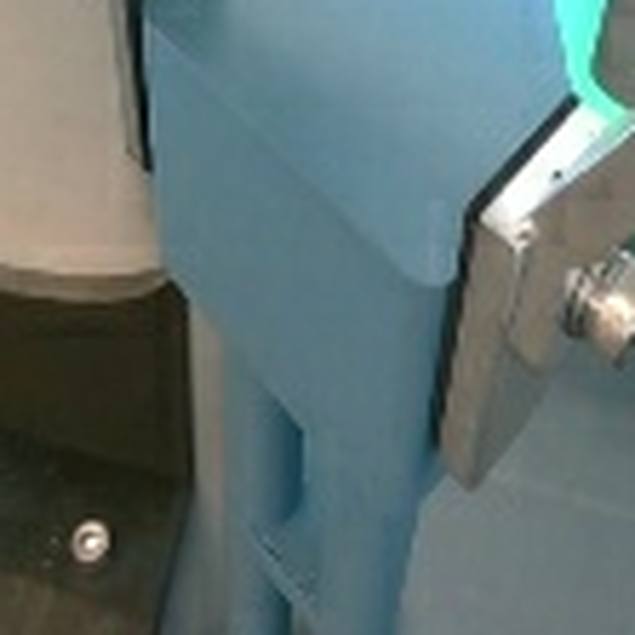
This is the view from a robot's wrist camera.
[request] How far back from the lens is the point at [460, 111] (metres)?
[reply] 0.141 m, roughly.
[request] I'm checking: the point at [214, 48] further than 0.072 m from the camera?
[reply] Yes
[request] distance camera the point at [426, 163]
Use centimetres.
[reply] The depth is 13.5 cm.
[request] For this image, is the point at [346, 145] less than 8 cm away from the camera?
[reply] No
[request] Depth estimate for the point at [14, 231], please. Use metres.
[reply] Roughly 0.317 m.
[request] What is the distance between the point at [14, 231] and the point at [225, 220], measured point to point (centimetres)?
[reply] Somewhere around 18.9 cm.
